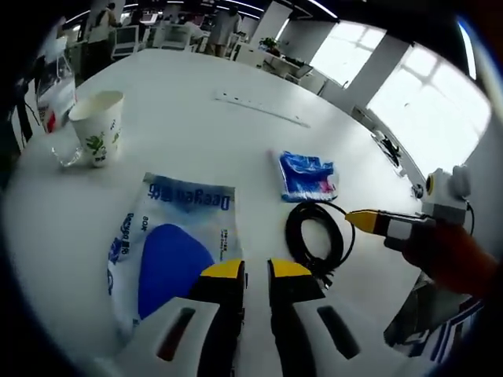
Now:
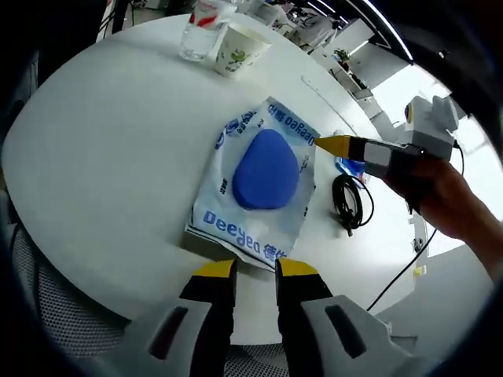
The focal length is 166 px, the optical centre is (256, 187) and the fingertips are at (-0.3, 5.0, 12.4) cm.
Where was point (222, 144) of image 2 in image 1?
[113, 285]
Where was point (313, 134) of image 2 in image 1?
[224, 192]
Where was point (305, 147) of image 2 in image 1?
[218, 216]
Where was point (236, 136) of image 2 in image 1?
[125, 258]
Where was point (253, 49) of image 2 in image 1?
[103, 125]
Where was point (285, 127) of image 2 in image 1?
[180, 206]
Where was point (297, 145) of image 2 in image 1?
[206, 221]
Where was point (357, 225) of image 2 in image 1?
[336, 265]
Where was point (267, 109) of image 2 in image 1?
[149, 194]
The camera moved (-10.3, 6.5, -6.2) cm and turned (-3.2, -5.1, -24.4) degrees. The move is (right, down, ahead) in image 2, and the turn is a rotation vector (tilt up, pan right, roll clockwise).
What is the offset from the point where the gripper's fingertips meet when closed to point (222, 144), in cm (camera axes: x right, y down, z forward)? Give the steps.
In image 1: (113, 285)
Lens distortion: too large to triangulate
Depth by eye ≈ 16.3 cm
Right of the camera ≈ -3.5 cm
Down from the camera ≈ -4.3 cm
Offset = (right, down, depth) - fingertips = (-3.5, -4.3, 16.3) - (-0.3, 5.0, 12.4) = (-3.2, -9.3, 3.9) cm
Between the fingers? no
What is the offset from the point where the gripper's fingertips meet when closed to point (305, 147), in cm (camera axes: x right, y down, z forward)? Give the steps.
In image 1: (218, 216)
Lens distortion: small
Corrected for the turn = (218, 216) rotated by (3.2, 5.1, 24.4) degrees = (227, 192)
Shift in x = 227 - 305 = -78 px
Pixels from centre = 227 - 256 = -29 px
Depth = (focal length × move right - pixels from centre × move ahead) / shift = (166 × (-10.3) - (-29) × (-6.2)) / (-78) = (-1709.8 - 179.8) / (-78) = -1889.6 / (-78) = 24.2 cm
Right of the camera ≈ 7.4 cm
Down from the camera ≈ -6.2 cm
Offset = (right, down, depth) - fingertips = (7.4, -6.2, 24.2) - (-0.3, 5.0, 12.4) = (7.7, -11.2, 11.8) cm
Between the fingers? no
